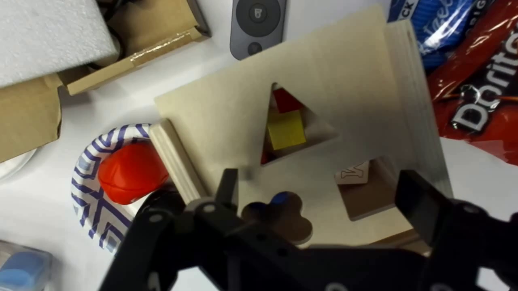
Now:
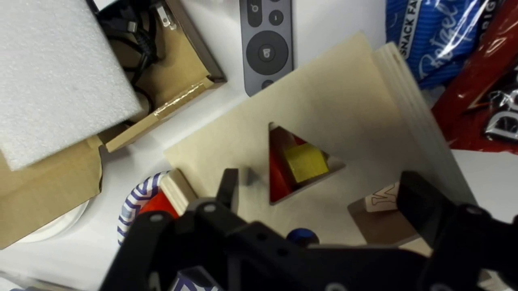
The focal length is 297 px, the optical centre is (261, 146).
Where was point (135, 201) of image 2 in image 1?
[96, 153]
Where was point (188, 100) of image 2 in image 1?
[170, 49]
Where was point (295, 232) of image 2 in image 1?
[280, 195]
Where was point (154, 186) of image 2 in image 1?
[120, 139]
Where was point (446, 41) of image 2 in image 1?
[437, 30]
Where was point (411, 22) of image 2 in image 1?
[410, 5]
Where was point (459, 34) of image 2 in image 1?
[449, 26]
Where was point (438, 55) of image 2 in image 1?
[426, 43]
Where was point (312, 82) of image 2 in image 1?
[322, 47]
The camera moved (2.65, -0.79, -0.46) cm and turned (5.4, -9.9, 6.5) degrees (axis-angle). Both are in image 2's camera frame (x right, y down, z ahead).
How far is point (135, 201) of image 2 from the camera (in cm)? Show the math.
In image 1: (96, 153)
Lens distortion: small
Corrected for the turn = (96, 153) rotated by (-5.4, 9.9, -6.5) degrees = (160, 194)
Disparity in x = 160 − 135 = 25 px
Pixels from centre = 160 − 261 = -101 px
Depth = (focal length × move right − pixels from centre × move ahead) ÷ disparity = (297 × 2.65 − (-101) × (-0.46)) ÷ 25 = (787.05 − 46.46) ÷ 25 = 740.59 ÷ 25 = 29.6 cm
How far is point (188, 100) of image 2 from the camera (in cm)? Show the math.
In image 1: (170, 49)
Lens distortion: small
Corrected for the turn = (170, 49) rotated by (-5.4, 9.9, -6.5) degrees = (217, 90)
Disparity in x = 217 − 188 = 29 px
Pixels from centre = 217 − 261 = -44 px
Depth = (focal length × move right − pixels from centre × move ahead) ÷ disparity = (297 × 2.65 − (-44) × (-0.46)) ÷ 29 = (787.05 − 20.24) ÷ 29 = 766.81 ÷ 29 = 26.4 cm
